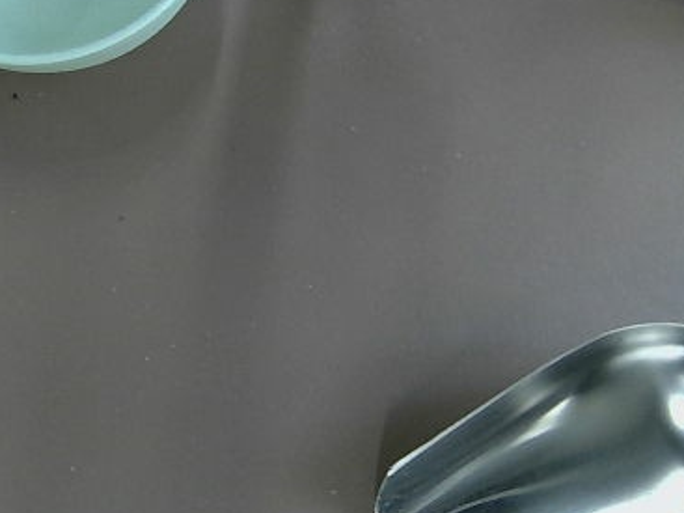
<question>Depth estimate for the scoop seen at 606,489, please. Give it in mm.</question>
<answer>about 310 millimeters</answer>
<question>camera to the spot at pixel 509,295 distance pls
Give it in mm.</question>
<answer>about 336 millimeters</answer>
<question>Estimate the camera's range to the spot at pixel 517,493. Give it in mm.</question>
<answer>about 315 millimeters</answer>
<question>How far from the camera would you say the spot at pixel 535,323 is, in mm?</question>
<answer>about 335 millimeters</answer>
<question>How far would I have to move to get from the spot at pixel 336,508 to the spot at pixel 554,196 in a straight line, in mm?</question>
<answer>about 146 millimeters</answer>
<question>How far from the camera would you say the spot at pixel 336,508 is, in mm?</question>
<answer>about 324 millimeters</answer>
